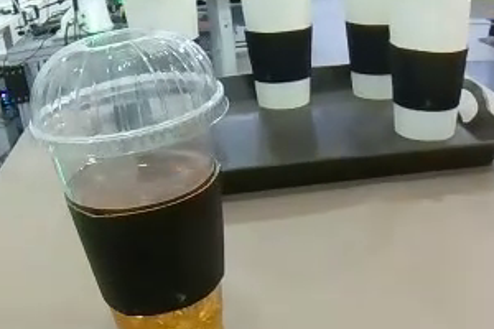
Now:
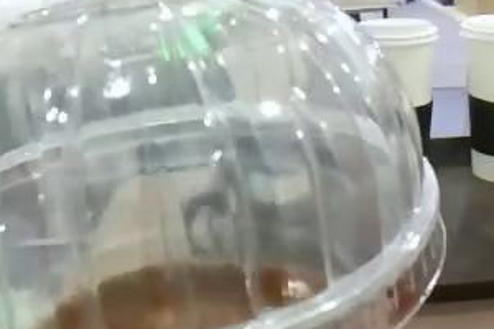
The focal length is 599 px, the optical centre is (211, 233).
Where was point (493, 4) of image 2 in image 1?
out of view
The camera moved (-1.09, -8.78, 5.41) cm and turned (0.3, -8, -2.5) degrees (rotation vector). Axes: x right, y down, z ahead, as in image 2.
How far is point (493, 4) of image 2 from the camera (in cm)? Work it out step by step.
Match in image 1: out of view, so can't triangulate
Estimated depth ~ 140.5 cm
